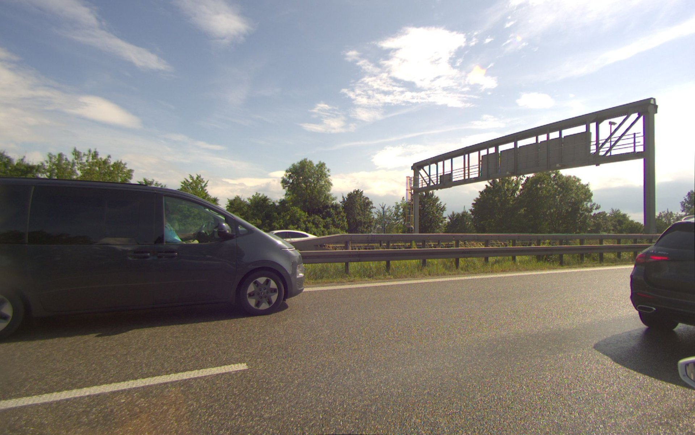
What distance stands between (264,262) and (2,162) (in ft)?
106

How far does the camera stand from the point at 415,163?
36650 mm

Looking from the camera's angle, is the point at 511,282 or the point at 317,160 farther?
the point at 317,160

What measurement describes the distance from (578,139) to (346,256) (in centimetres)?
2047

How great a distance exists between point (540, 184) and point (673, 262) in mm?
48583

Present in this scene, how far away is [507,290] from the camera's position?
7.74 metres

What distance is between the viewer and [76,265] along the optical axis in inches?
180

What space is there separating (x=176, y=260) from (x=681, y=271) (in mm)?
6428

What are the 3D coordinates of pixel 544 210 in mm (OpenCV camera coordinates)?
(31283, -1490, 57319)

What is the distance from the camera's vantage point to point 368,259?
1083cm

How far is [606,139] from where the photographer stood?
2083cm

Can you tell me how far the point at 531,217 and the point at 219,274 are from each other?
51133 mm

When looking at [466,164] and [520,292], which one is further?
[466,164]

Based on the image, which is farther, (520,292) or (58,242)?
(520,292)

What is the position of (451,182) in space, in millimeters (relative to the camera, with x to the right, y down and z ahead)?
(9096, -3245, 31806)

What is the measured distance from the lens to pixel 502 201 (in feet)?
157

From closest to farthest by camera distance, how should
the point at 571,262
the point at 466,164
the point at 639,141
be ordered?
the point at 571,262, the point at 639,141, the point at 466,164

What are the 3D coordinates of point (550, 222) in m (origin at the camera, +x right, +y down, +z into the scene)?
(28.73, 0.26, 51.15)

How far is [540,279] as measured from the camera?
9239mm

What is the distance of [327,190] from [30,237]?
33.3m

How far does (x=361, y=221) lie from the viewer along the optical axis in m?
52.7

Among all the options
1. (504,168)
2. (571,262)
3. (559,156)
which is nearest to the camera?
(571,262)

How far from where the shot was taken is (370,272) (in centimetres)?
972
